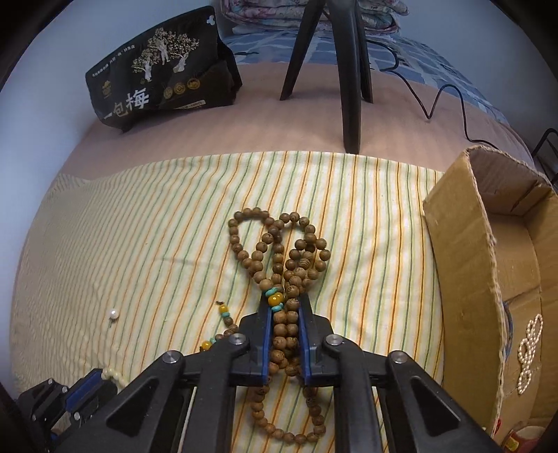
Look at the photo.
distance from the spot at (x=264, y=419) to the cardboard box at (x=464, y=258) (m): 0.133
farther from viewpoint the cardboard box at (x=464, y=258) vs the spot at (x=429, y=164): spot at (x=429, y=164)
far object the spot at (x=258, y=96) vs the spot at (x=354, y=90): spot at (x=258, y=96)
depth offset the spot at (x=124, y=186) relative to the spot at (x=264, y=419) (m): 0.093
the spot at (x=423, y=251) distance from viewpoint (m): 0.122
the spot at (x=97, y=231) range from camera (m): 0.161
